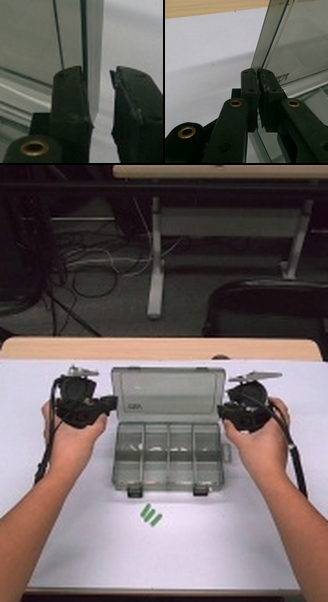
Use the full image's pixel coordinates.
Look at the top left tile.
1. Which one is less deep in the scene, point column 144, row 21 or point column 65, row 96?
point column 65, row 96
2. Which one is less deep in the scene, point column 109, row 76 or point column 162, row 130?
point column 162, row 130
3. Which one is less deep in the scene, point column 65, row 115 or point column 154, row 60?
point column 65, row 115
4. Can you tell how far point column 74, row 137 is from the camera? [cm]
7.7
